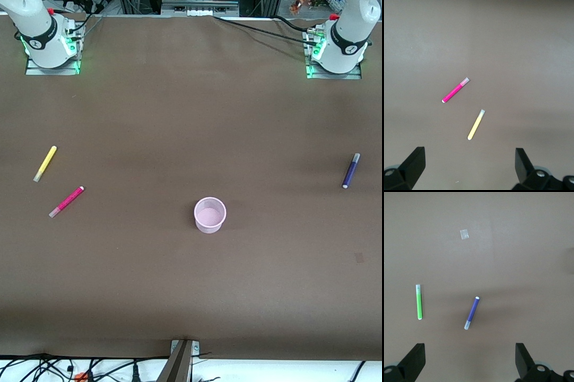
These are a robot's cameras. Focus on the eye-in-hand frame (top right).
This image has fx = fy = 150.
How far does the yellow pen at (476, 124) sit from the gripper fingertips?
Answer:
44.4 centimeters
